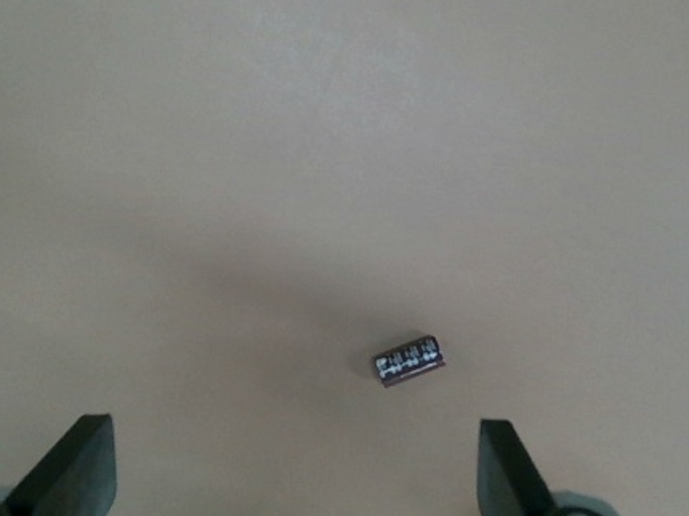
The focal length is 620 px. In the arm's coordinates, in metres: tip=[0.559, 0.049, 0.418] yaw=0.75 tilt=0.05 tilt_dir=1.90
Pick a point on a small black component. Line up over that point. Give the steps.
Small black component: at (415, 358)
Spot straight below the gripper: (319, 241)
Gap right in the picture ~ 0.088 m
Gap up in the picture ~ -0.108 m
Picture right, in the arm's axes = (cos(yaw), sin(yaw)) = (cos(0.75), sin(0.75)) = (0.732, 0.682)
Picture up, in the arm's axes = (-sin(yaw), cos(yaw)) = (-0.682, 0.732)
Move = gap right * picture right + gap up * picture up = 0.088 * (0.732, 0.682) + (-0.108) * (-0.682, 0.732) = (0.138, -0.019) m
New position = tip + move = (0.559, 0.049) + (0.138, -0.019) = (0.697, 0.030) m
Distance to move = sqrt(0.138**2 + (-0.019)**2) = 0.139 m
Lined up to begin with (within 0.02 m)? 0.139 >= 0.02, so no
